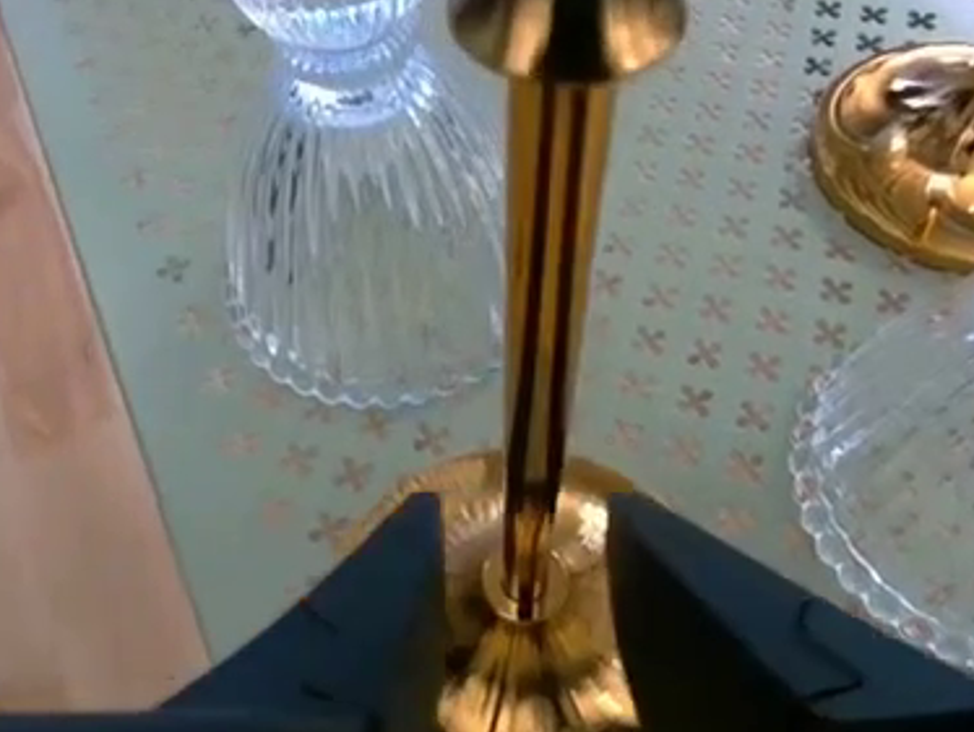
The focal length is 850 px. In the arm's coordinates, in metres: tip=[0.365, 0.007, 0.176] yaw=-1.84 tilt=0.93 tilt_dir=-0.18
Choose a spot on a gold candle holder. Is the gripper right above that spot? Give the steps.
Gold candle holder: at (566, 11)
Spot straight below the gripper: (546, 545)
Gap right in the picture ≈ 0.004 m
Gap up in the picture ≈ 0.006 m
Picture right, in the arm's axes = (cos(yaw), sin(yaw)) = (cos(-1.84), sin(-1.84)) = (-0.266, -0.964)
Picture up, in the arm's axes = (-sin(yaw), cos(yaw)) = (0.964, -0.266)
Move = gap right × picture right + gap up × picture up = 0.004 × (-0.266, -0.964) + 0.006 × (0.964, -0.266) = (0.005, -0.005) m
Goal = tip + move = (0.365, 0.007) + (0.005, -0.005) = (0.370, 0.002) m
Distance to move = √(0.005² + (-0.005)²) = 0.007 m
Lined up (within 0.02 m)? 0.007 < 0.02, so yes
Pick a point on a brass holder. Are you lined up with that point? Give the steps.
Brass holder: at (972, 149)
Spot straight below the gripper: (546, 545)
Gap right in the picture ≈ 0.092 m
Gap up in the picture ≈ 0.094 m
Picture right, in the arm's axes = (cos(yaw), sin(yaw)) = (cos(-1.84), sin(-1.84)) = (-0.266, -0.964)
Picture up, in the arm's axes = (-sin(yaw), cos(yaw)) = (0.964, -0.266)
Move = gap right × picture right + gap up × picture up = 0.092 × (-0.266, -0.964) + 0.094 × (0.964, -0.266) = (0.066, -0.114) m
Goal = tip + move = (0.365, 0.007) + (0.066, -0.114) = (0.431, -0.107) m
Distance to move = √(0.066² + (-0.114)²) = 0.132 m
Lined up (within 0.02 m)? 0.132 ≥ 0.02, so no
